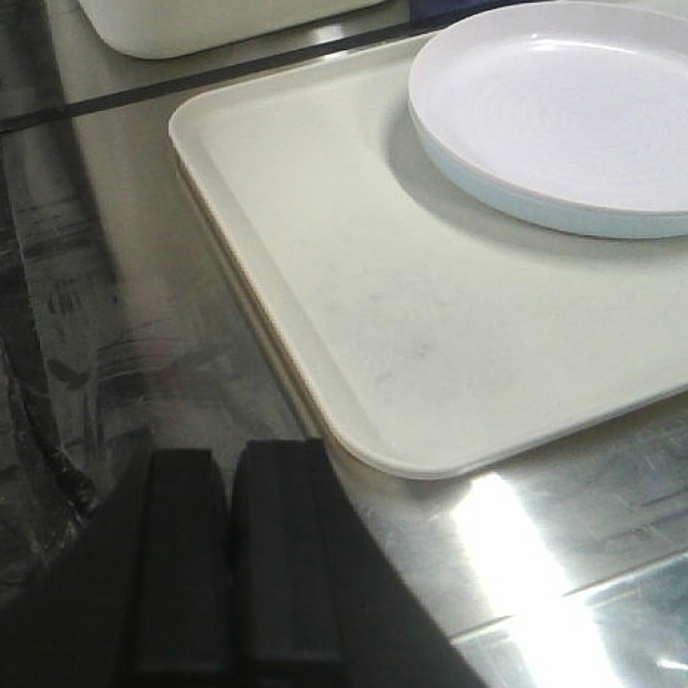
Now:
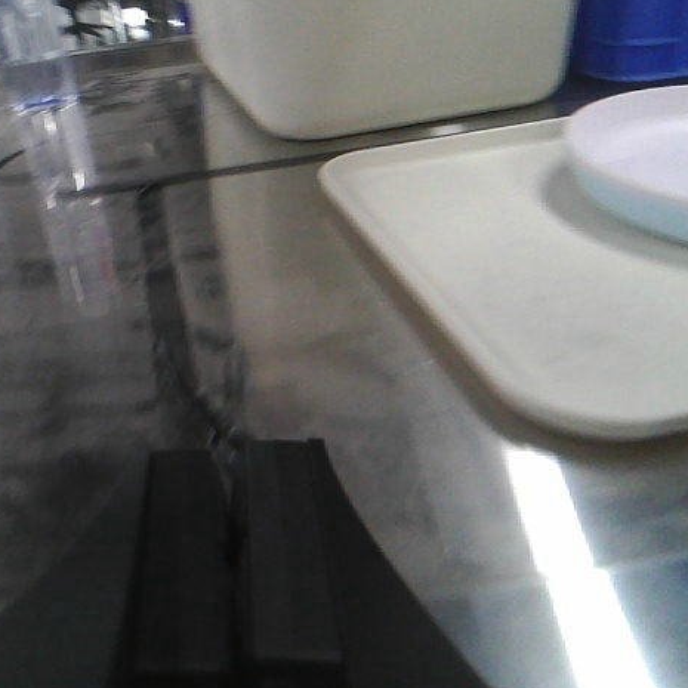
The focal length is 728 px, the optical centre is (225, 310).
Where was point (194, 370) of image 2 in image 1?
[51, 418]
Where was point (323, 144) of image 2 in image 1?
[172, 65]
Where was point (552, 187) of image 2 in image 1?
[394, 134]
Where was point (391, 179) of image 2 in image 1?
[240, 127]
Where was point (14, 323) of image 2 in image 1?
out of view
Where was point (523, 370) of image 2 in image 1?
[356, 395]
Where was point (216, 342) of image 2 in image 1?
[72, 377]
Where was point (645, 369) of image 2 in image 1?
[461, 384]
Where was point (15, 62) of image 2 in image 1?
out of view
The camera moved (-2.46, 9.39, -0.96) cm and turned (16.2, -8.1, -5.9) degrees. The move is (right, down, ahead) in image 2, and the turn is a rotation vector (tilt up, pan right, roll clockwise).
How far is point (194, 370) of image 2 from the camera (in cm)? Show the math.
Same point in image 1: (51, 418)
Lens distortion: small
Without the rotation = (51, 418) rotated by (-16.2, 8.1, 5.9) degrees = (126, 623)
Shift in y = 623 − 370 = 253 px
Pixels from centre = 623 − 310 = 313 px
Depth = (focal length × move down − pixels from centre × move ahead) / shift = (728 × 9.39 − 313 × (-0.96)) / 253 = (6835.92 − (-300.48)) / 253 = 7136.4 / 253 = 28.2 cm
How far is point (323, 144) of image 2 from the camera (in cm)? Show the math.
Same point in image 1: (172, 65)
Lens distortion: small
Without the rotation = (172, 65) rotated by (-16.2, 8.1, 5.9) degrees = (290, 281)
Shift in y = 281 − 144 = 137 px
Pixels from centre = 281 − 310 = -29 px
Depth = (focal length × move down − pixels from centre × move ahead) / shift = (728 × 9.39 − (-29) × (-0.96)) / 137 = (6835.92 − 27.84) / 137 = 6808.08 / 137 = 49.7 cm
